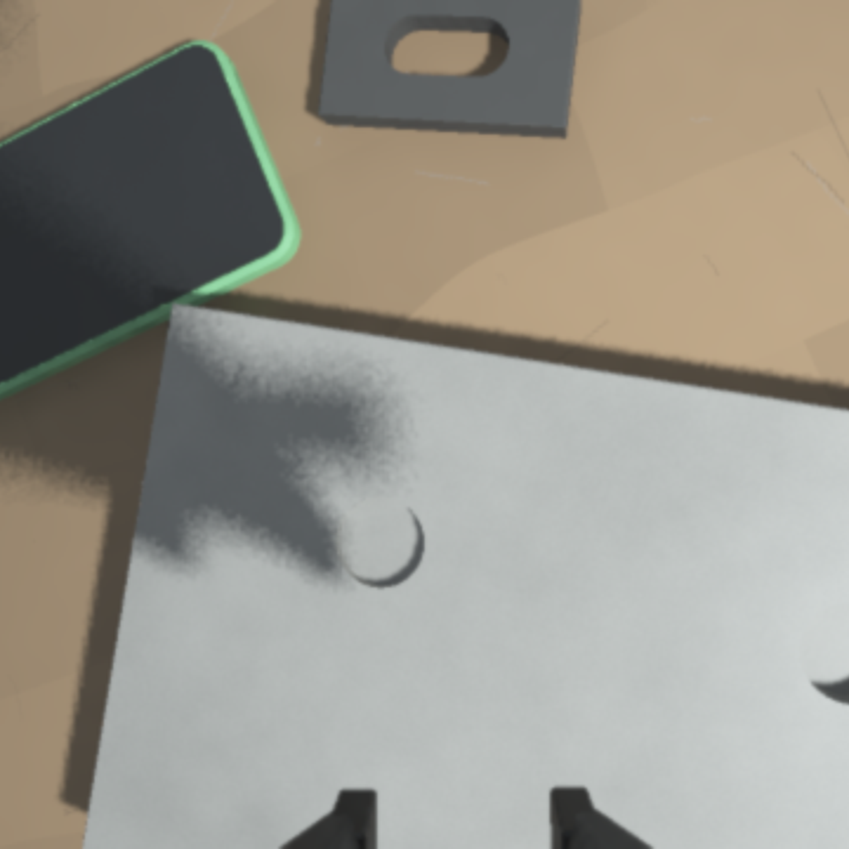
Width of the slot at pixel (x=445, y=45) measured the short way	1.6 cm
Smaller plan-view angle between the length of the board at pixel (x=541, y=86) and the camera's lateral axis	7°
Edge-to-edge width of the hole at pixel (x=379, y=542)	2.2 cm
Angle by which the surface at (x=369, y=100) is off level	0°
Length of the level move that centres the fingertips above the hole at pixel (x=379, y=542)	4.6 cm
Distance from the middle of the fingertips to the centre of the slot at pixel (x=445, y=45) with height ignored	16.3 cm
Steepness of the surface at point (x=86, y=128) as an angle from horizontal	0°
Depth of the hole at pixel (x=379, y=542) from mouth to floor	0.3 cm
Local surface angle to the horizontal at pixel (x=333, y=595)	0°
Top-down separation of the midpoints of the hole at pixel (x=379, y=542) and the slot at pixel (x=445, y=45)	13.0 cm
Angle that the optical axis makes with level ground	78°
